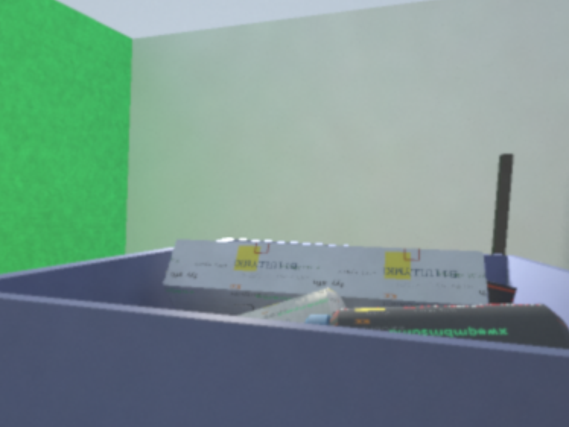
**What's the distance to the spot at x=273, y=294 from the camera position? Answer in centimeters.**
47.2 centimeters

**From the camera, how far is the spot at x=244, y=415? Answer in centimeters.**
20.8 centimeters

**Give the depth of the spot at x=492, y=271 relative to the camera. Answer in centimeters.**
75.9 centimeters

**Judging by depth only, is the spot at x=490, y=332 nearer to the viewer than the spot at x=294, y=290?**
Yes

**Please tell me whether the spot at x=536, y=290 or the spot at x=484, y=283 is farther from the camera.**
The spot at x=536, y=290

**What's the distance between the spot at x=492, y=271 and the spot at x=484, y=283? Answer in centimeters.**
32.3 centimeters

